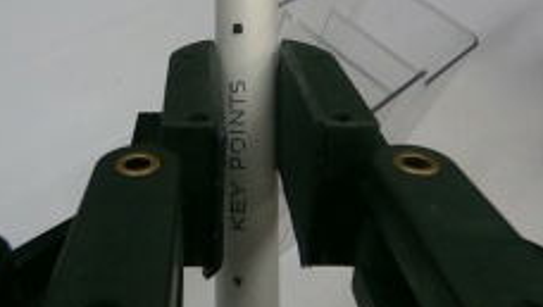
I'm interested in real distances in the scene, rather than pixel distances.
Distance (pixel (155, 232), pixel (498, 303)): 3.6 cm
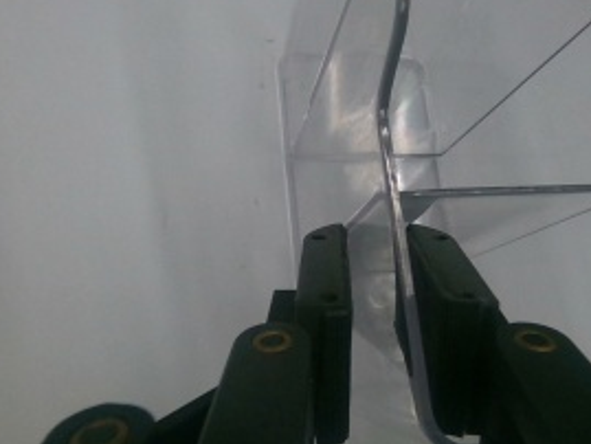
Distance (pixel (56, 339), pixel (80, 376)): 1.3 cm
